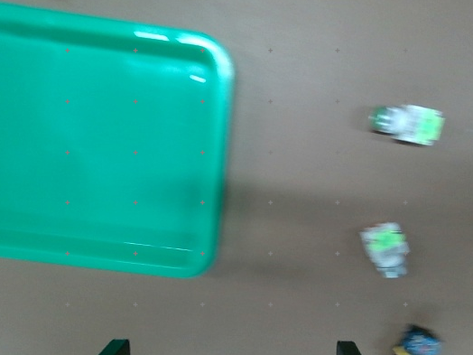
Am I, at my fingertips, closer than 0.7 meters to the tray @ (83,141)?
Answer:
yes
